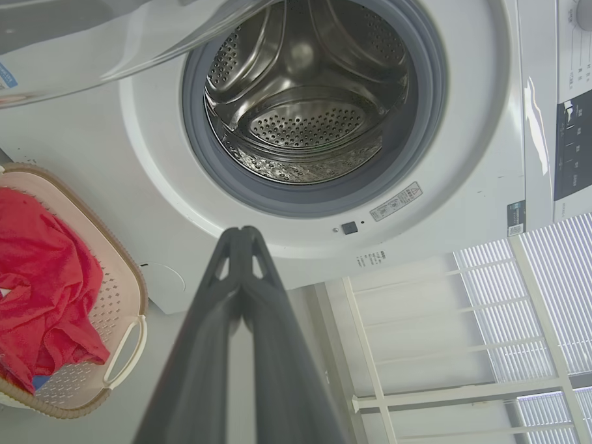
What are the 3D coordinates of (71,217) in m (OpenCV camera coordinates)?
(-0.334, -0.007, 0.437)

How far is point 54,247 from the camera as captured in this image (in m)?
0.414

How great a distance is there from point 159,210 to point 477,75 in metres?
0.480

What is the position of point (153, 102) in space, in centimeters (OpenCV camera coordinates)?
(-19.7, -16.6, 41.7)

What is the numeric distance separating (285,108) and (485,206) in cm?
49.6

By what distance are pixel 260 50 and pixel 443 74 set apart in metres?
0.465

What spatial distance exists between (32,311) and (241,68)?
2.111 feet

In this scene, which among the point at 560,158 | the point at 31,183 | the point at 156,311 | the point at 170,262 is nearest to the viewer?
the point at 31,183

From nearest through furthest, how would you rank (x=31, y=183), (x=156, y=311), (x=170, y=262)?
1. (x=31, y=183)
2. (x=170, y=262)
3. (x=156, y=311)

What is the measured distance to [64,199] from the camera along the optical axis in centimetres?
41.9

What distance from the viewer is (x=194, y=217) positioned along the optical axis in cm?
52.8

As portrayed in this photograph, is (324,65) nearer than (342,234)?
No

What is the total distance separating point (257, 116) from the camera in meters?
0.816

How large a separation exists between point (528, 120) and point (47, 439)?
802 millimetres

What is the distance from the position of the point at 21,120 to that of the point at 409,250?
637 millimetres

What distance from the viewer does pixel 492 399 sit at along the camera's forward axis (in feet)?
4.950

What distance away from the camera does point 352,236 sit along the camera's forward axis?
0.561m

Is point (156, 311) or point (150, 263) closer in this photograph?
point (150, 263)

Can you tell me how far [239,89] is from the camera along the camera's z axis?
77.6cm

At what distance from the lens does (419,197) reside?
511mm

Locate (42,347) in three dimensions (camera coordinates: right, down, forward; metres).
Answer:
(-0.337, 0.168, 0.383)

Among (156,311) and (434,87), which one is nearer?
(434,87)

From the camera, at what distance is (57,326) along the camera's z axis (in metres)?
0.394
